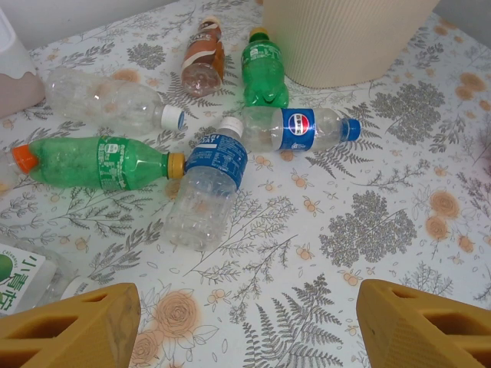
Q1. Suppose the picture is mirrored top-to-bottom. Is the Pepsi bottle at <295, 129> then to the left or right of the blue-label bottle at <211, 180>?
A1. right

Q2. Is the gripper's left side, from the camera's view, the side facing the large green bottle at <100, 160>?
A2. yes

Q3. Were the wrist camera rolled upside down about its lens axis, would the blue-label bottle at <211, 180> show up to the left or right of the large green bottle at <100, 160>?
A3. left

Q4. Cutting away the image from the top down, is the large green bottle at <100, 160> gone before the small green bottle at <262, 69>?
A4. no

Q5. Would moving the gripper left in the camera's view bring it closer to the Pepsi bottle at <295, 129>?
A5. no

